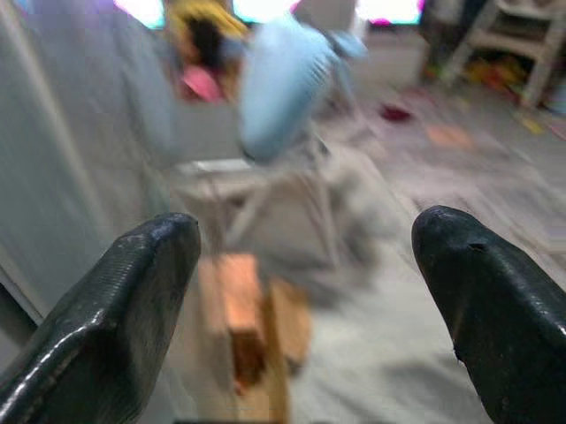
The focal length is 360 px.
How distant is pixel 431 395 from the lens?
2.699ft

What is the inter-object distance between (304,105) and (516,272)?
0.676 meters

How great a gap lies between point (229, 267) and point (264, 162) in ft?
0.840

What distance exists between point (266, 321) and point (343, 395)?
9.46 inches

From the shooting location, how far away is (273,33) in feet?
2.773

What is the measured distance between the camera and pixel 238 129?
0.913 m

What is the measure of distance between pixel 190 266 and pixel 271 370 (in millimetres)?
809

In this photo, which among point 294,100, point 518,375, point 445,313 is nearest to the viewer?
point 518,375

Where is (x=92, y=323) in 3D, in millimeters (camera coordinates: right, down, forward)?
(-30, 18, 56)

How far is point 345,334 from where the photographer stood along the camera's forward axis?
3.013 feet

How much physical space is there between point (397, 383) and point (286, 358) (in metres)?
0.271

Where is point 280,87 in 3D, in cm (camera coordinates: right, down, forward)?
(-0.8, -25.4, 73.6)

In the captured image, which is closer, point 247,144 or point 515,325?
point 515,325

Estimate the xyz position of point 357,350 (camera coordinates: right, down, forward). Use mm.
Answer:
(181, 347, 890)

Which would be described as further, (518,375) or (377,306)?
(377,306)

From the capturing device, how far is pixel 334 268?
109.1cm

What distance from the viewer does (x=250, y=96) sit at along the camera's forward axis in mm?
860

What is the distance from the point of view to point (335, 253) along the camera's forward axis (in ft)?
3.498

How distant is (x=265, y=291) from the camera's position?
39.41 inches

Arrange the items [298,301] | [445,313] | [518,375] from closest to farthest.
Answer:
[518,375], [445,313], [298,301]

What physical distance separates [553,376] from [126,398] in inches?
3.51

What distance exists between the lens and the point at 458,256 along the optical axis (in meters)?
0.077
